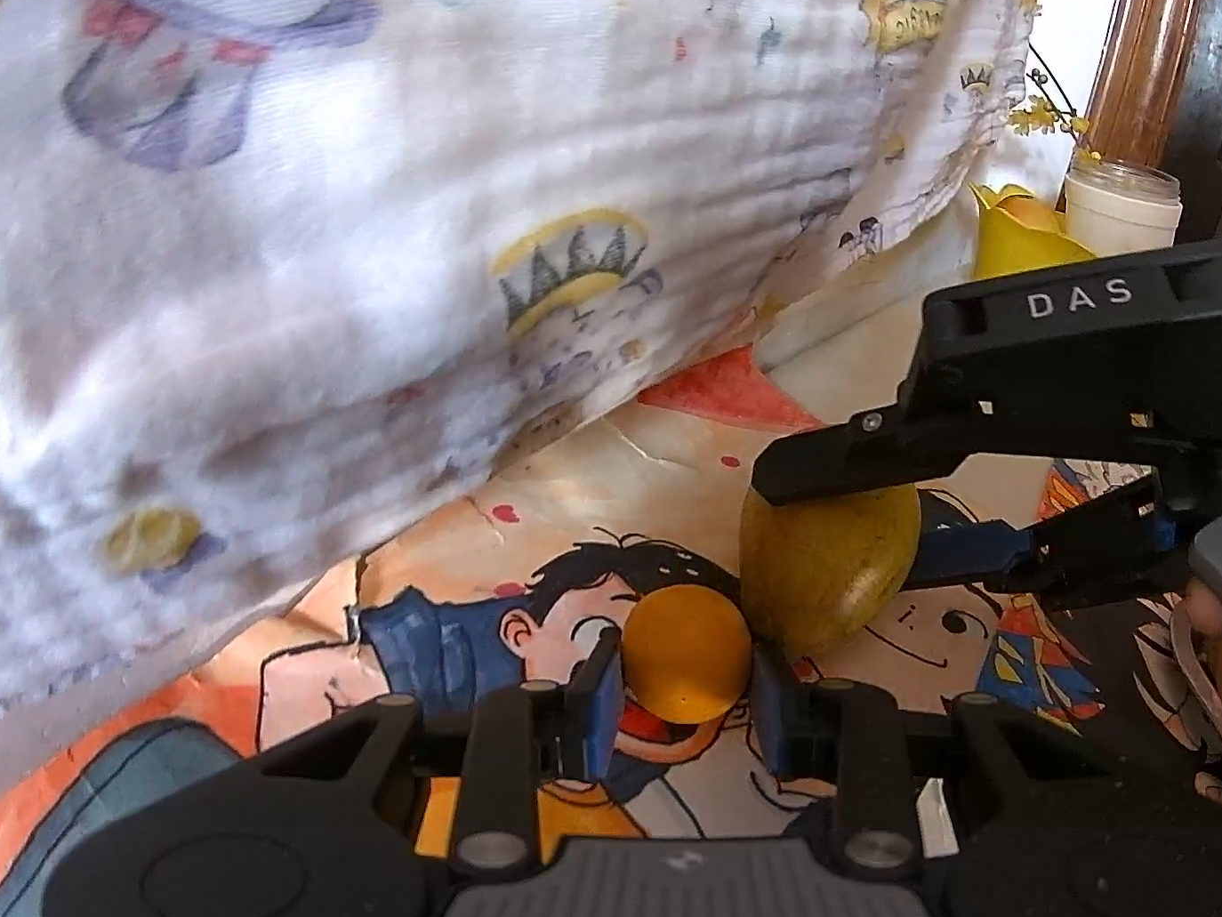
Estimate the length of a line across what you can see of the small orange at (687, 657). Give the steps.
Actual size ≈ 3.2 cm
Endpoints: (687, 584), (687, 723)
Size in the image = 723 - 584 = 139 px
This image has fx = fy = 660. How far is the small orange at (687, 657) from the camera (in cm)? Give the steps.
Depth = focal length · actual size / size in the image = 660 · 3.2 / 139 = 15.2 cm
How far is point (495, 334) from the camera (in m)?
0.097
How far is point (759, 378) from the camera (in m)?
0.294
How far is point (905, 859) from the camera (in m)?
0.057
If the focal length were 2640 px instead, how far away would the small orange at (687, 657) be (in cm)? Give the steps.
Depth = focal length · actual size / size in the image = 2640 · 3.2 / 139 = 60.8 cm
